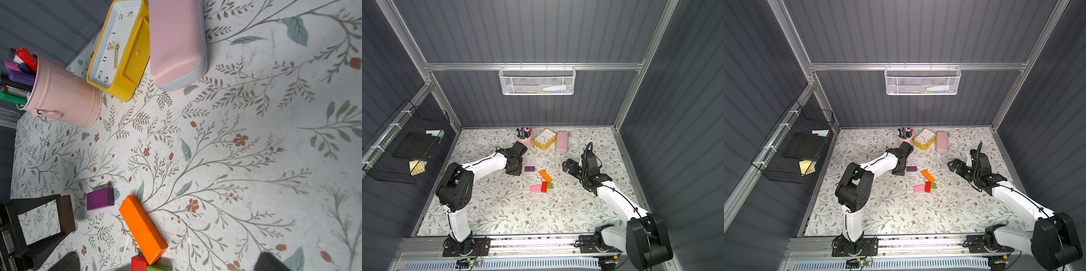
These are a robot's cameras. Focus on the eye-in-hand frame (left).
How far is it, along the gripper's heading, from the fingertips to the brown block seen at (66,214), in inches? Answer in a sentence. Depth-wise, along the approach, the brown block seen at (66,214) lies in front of the fingers by 6.7 inches.
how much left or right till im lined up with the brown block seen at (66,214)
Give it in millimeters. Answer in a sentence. The off-center distance of the brown block seen at (66,214) from the gripper centerline is 177 millimeters left.
